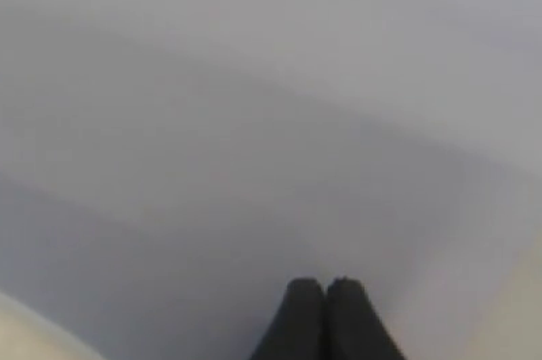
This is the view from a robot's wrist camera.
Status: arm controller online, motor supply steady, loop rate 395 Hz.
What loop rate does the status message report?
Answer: The reported loop rate is 395 Hz.
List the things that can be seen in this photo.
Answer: A pair of dark gripper fingertips and a blurry greyish surface with lighter and darker bands, plus pale cream patches at the lower corners.
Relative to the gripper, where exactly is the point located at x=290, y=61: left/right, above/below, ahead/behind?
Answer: 0.7 centimeters left, 4.0 centimeters up and 3.9 centimeters forward to get there.
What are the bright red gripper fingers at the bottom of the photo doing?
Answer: The fingers are black, not red.
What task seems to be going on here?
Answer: Unclear; the gripper is near a blurry grey surface.
